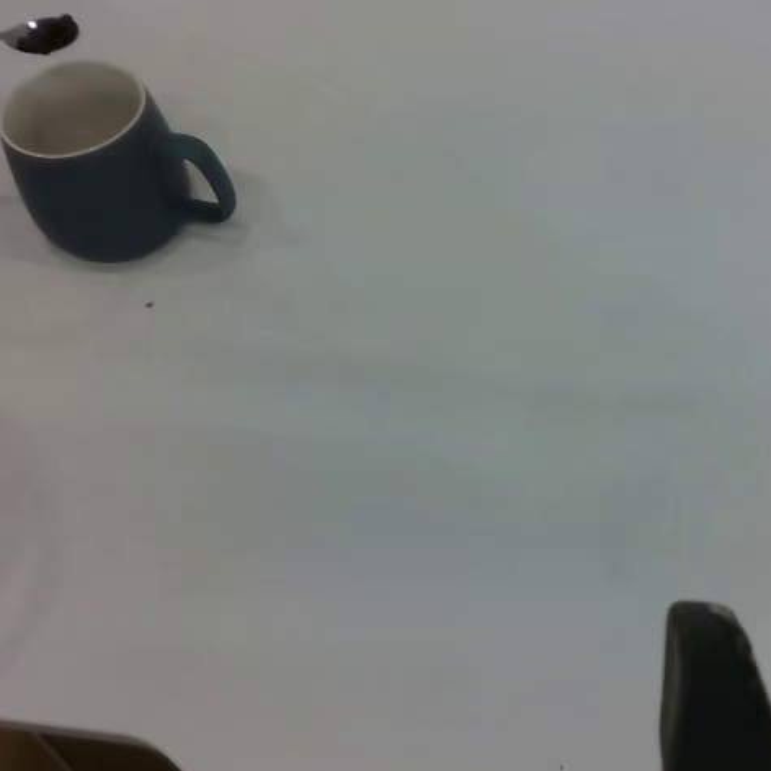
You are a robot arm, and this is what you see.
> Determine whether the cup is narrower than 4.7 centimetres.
No.
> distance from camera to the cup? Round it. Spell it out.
Fifty-four centimetres.
